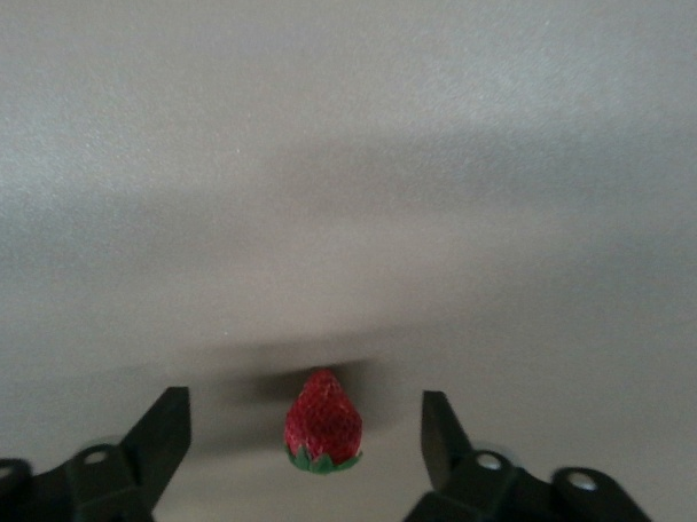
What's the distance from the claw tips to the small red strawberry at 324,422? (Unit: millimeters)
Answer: Estimated at 8 millimeters.
